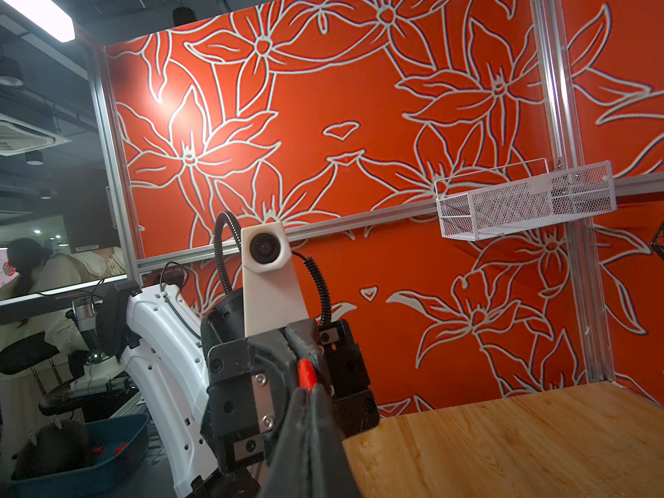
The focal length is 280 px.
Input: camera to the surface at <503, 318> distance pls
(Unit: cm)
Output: around 70.3 cm
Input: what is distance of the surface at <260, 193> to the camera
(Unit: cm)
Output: around 65.6 cm
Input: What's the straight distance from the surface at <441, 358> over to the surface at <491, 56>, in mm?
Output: around 671 mm
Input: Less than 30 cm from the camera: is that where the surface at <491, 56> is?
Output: no
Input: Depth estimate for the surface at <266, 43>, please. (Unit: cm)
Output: around 63.6 cm
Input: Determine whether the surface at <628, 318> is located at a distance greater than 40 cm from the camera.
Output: yes
